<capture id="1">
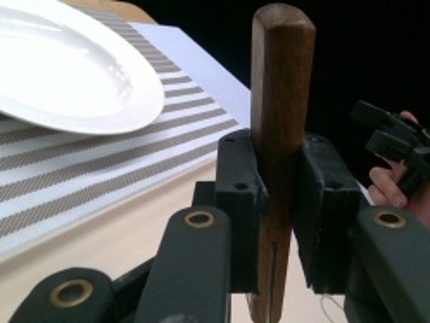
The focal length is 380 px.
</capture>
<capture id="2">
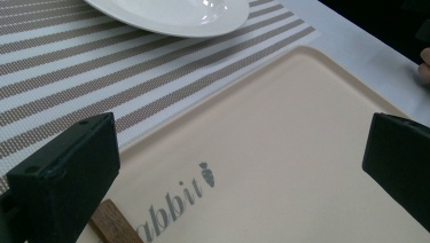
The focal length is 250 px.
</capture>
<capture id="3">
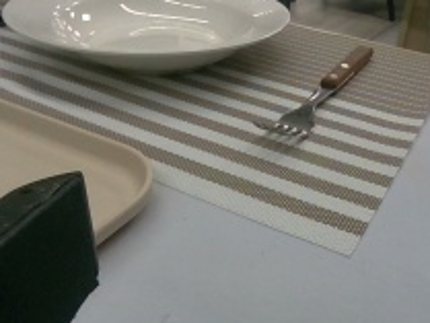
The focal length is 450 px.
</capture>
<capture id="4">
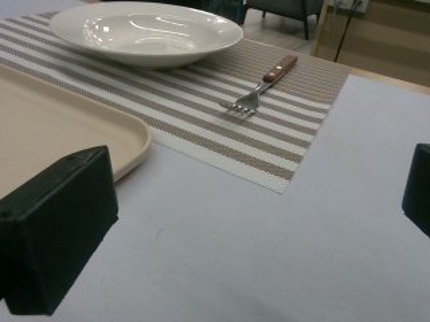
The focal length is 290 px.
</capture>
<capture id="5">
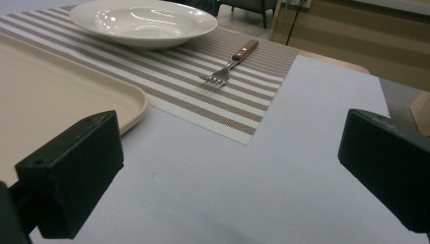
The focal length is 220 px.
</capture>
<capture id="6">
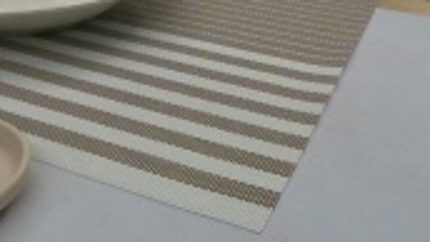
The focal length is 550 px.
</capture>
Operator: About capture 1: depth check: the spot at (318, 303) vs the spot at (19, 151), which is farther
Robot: spot at (318, 303)
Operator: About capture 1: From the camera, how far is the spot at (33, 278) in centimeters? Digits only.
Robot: 20.9
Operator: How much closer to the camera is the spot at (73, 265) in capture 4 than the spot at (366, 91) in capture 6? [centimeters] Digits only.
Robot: 23.8
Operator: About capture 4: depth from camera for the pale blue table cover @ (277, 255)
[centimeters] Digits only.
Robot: 15.1
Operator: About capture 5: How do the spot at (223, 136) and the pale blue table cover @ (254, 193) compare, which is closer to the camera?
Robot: pale blue table cover @ (254, 193)
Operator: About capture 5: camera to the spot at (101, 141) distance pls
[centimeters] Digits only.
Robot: 7.0
